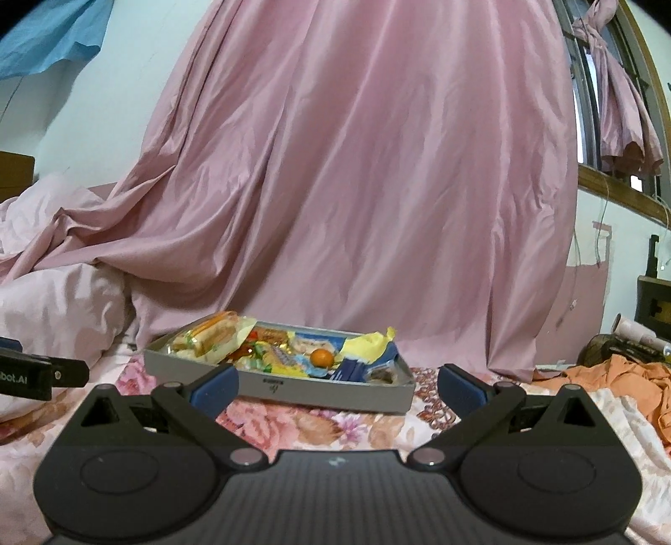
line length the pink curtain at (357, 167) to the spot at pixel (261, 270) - 31cm.
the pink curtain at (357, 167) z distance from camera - 66cm.
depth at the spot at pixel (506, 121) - 64cm.
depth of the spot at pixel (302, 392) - 34cm.
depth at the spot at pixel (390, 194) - 61cm.
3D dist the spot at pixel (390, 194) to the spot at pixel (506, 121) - 42cm.
